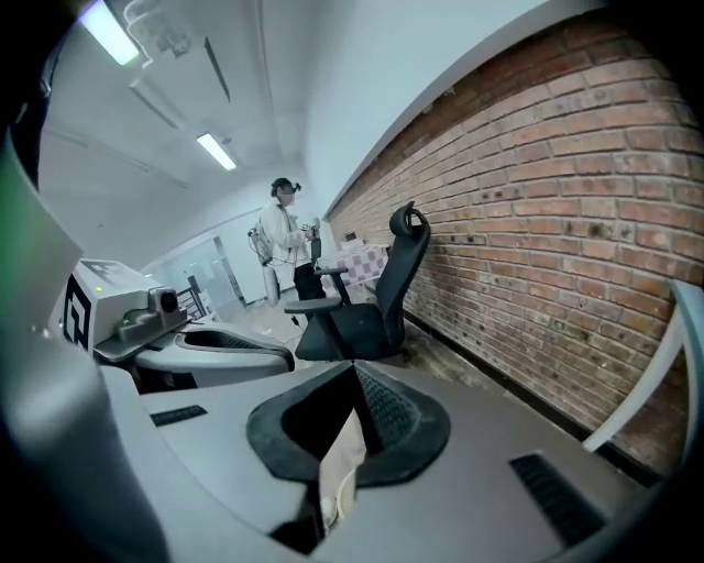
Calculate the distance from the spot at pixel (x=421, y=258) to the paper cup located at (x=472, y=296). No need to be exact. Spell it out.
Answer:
Paper cup not found
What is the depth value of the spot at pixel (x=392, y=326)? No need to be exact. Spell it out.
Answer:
Seventy-seven centimetres
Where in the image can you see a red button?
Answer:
No red button visible
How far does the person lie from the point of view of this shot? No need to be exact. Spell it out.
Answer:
One hundred twenty-five centimetres
